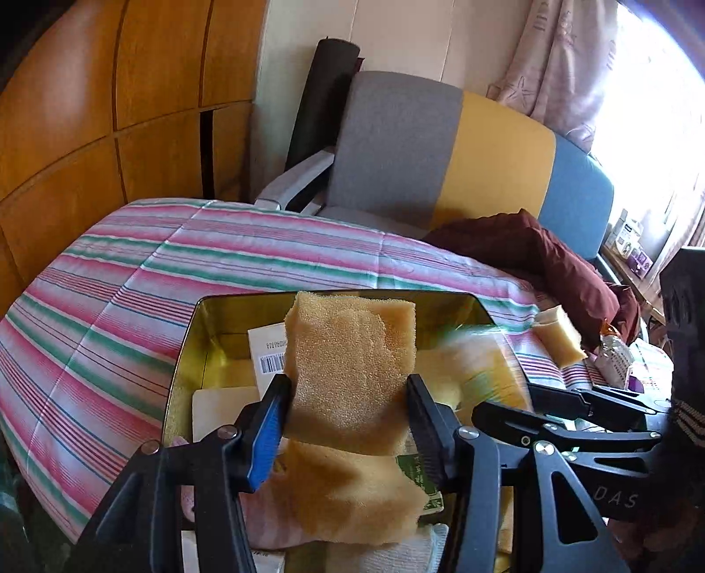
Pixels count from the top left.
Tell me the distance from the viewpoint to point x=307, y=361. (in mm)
108 mm

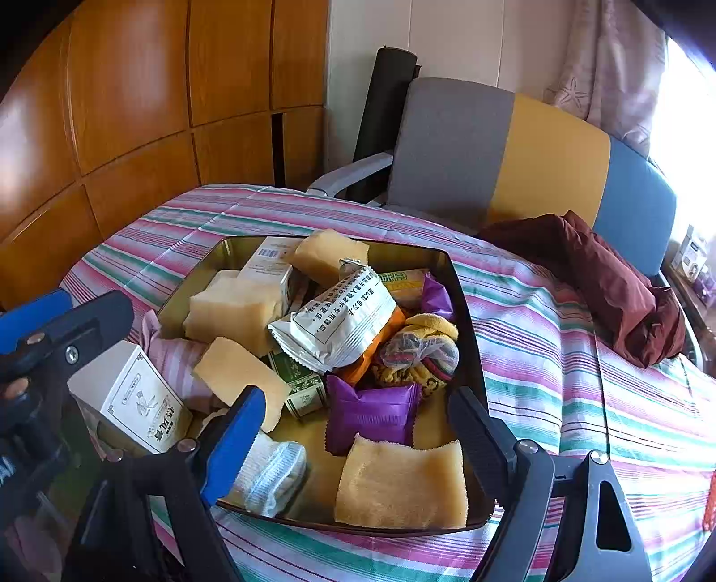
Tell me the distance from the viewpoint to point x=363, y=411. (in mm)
168 mm

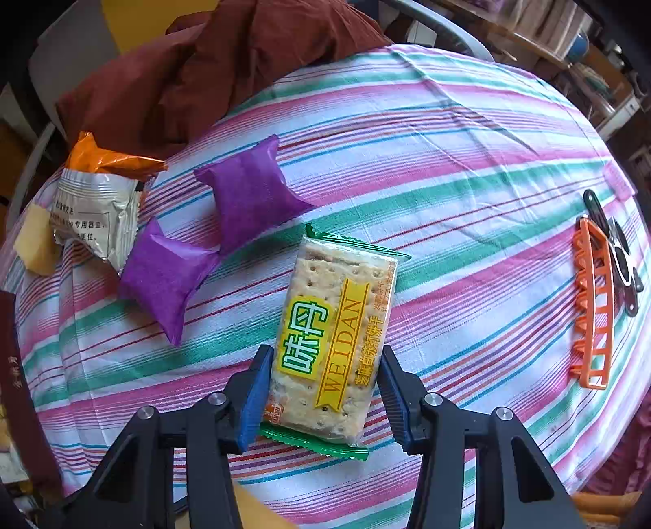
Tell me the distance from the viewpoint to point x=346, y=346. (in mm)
107 mm

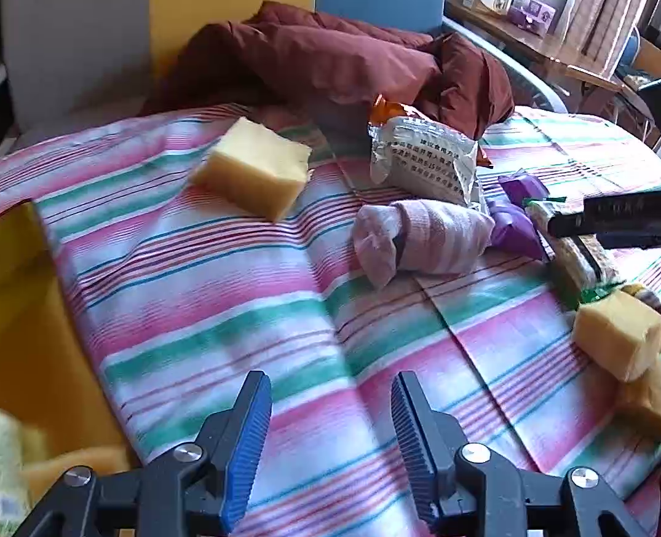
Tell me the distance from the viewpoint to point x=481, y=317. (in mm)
244 mm

